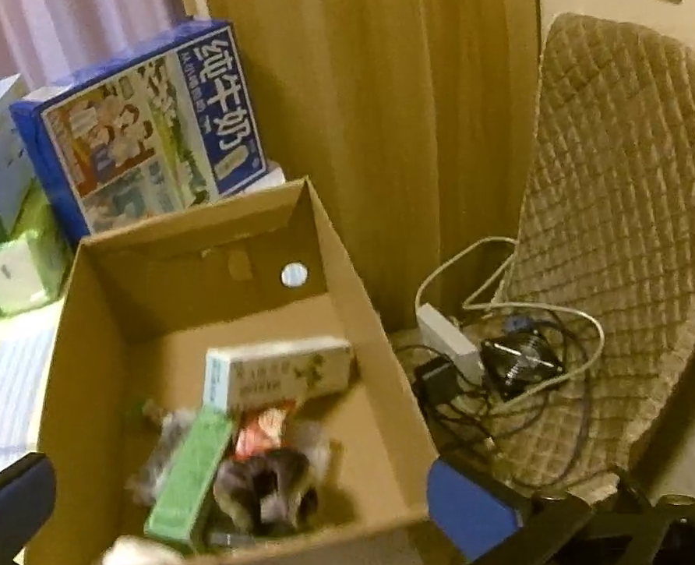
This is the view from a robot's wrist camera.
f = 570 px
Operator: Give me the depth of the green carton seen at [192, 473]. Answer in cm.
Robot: Looking through the camera, the green carton seen at [192, 473] is about 36.5 centimeters away.
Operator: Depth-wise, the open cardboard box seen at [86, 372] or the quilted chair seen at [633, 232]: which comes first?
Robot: Looking at the open cardboard box seen at [86, 372] and the quilted chair seen at [633, 232], what sits nearer the lens is the open cardboard box.
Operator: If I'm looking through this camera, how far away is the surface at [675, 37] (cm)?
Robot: The surface at [675, 37] appears at a camera distance of 57.7 centimeters.
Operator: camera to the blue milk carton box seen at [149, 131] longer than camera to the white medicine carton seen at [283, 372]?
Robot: Yes.
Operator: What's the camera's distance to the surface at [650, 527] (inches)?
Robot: Along the camera's viewing axis, the surface at [650, 527] is 3.0 inches out.
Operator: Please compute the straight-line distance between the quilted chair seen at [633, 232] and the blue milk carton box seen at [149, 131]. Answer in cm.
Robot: A string stretched from the quilted chair seen at [633, 232] to the blue milk carton box seen at [149, 131] would measure 60.2 centimeters.
